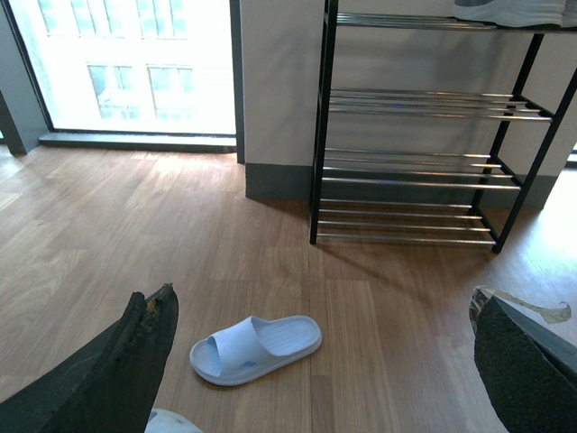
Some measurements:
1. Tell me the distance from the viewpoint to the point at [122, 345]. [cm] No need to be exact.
7 cm
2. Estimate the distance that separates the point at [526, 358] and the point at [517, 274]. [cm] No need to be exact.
91 cm
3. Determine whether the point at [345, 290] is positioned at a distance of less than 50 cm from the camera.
no
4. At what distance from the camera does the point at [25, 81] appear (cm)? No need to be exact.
140 cm
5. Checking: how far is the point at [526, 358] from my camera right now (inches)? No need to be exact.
3 in
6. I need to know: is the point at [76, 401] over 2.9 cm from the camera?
yes
